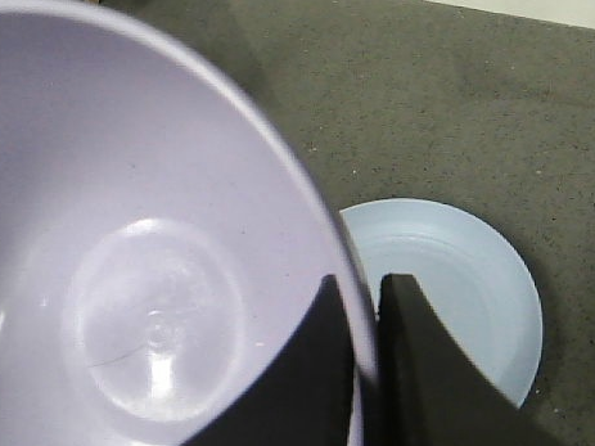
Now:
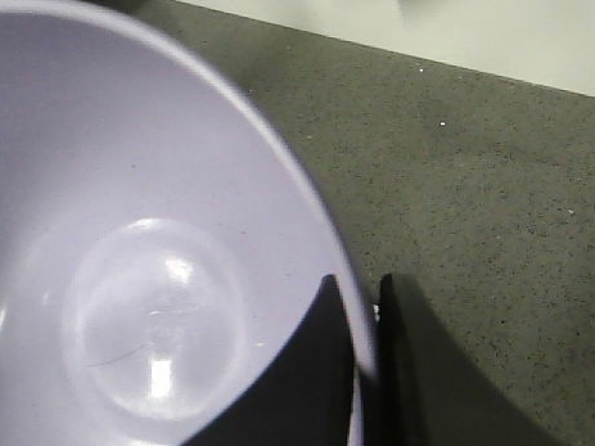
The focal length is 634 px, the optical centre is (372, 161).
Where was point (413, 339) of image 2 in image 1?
on the gripper
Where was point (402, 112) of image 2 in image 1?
[447, 53]
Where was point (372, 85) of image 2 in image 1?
[416, 31]
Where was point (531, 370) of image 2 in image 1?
[581, 257]
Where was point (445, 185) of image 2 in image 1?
[492, 112]
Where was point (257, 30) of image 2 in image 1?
out of view
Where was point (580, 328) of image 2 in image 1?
out of view
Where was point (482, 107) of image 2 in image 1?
[522, 46]
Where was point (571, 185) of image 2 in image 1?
out of view
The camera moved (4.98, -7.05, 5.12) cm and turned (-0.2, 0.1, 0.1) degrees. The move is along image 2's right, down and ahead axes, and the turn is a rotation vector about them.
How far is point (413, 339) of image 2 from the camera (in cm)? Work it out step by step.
In image 1: it moves with the camera, so can't triangulate
Estimated depth ≈ 9.1 cm
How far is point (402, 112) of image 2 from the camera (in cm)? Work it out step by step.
In image 1: (447, 53)
Lens distortion: small
Without the rotation = (447, 53) rotated by (0.2, -0.1, -0.1) degrees = (446, 51)
Parallax in y = 51 - 112 = -61 px
Pixels from centre = 51 - 161 = -110 px
Depth = (focal length * move down - pixels from centre * move ahead) / parallax = (634 * (-7.05) - (-110) * 5.12) / (-61) = (-4469.7 - (-563.2)) / (-61) = -3906.5 / (-61) = 64.0 cm
